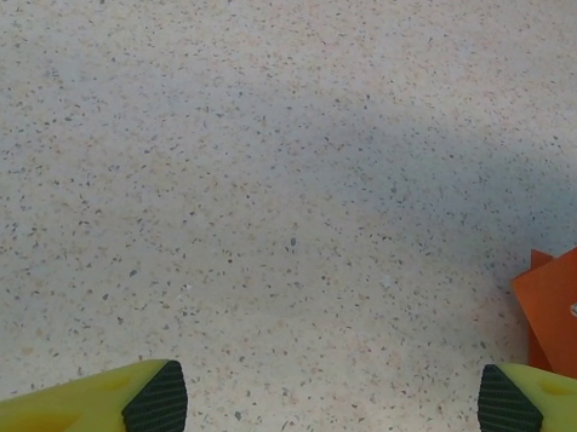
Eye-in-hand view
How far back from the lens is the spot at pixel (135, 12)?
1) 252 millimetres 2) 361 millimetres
2)
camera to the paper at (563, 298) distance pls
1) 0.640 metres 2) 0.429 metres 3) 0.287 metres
3)
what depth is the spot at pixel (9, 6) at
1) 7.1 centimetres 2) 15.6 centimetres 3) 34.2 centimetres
3)
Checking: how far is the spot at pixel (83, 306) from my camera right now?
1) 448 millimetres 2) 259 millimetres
2)
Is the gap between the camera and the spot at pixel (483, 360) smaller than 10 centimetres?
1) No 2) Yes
1)
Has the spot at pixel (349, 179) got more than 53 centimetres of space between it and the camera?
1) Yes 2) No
2)
